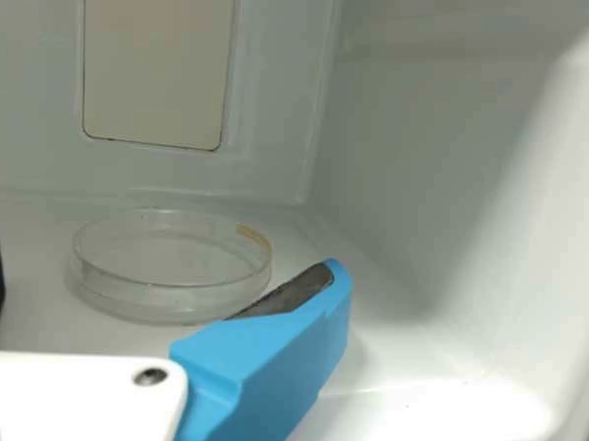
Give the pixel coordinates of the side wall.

(451,181)

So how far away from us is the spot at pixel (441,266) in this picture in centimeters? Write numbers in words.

Twenty-two centimetres.

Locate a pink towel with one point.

Not found.

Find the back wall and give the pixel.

(272,92)

